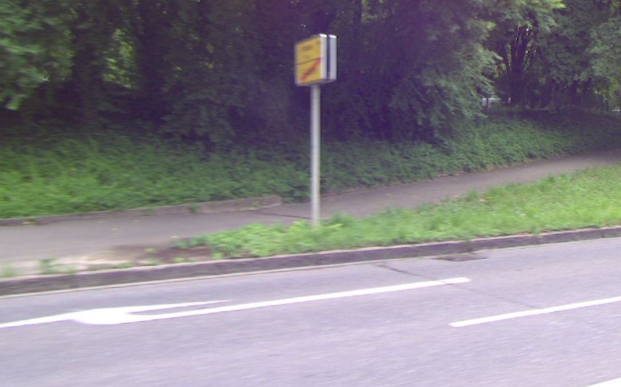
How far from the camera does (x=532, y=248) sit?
28.4 feet

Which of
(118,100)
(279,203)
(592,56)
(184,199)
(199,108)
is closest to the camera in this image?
(184,199)

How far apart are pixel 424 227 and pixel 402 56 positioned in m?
8.24

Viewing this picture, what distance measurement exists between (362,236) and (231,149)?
6.70 metres

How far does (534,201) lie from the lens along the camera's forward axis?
11.4m

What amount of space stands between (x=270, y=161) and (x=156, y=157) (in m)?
2.45

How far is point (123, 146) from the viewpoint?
13.9m

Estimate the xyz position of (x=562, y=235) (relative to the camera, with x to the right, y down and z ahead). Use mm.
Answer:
(3876, 634, 9792)

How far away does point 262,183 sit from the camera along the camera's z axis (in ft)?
44.6

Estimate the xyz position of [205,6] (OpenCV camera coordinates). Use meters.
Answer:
(-2.47, -4.31, 15.81)

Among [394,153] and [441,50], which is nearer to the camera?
[441,50]

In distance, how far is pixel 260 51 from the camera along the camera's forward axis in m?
15.6

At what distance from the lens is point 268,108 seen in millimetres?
15761

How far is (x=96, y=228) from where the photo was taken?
954cm

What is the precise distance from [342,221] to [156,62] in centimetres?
759

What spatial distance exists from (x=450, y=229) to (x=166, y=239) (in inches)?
153

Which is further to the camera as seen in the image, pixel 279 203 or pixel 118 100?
pixel 118 100

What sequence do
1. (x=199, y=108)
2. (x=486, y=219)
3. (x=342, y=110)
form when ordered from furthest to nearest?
(x=342, y=110), (x=199, y=108), (x=486, y=219)

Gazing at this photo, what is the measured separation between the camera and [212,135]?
1466 centimetres

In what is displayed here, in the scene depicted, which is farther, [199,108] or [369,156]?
[369,156]

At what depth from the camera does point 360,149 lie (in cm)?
1608

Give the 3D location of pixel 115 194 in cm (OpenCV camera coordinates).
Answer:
(-327, -1, 1179)

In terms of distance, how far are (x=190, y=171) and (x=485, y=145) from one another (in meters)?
9.49
